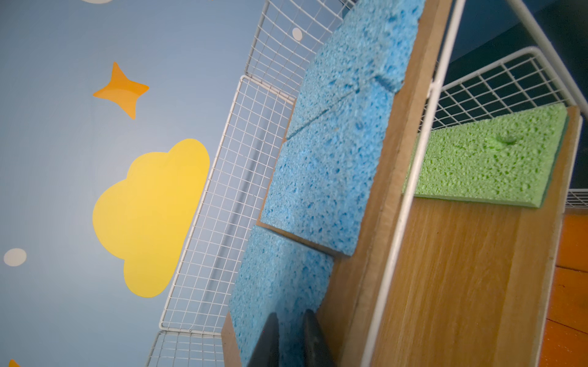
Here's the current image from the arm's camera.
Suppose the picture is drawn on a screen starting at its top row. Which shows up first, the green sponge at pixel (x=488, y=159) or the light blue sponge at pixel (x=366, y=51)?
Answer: The light blue sponge.
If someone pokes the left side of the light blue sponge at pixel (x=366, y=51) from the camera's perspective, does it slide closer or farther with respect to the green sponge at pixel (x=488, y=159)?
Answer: Closer.
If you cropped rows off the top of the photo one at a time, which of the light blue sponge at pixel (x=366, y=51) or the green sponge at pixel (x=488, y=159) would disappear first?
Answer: The light blue sponge.
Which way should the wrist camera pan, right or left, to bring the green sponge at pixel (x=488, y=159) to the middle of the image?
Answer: Right.
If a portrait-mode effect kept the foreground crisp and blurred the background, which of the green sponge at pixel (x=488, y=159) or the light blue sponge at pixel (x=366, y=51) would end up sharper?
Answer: The light blue sponge.
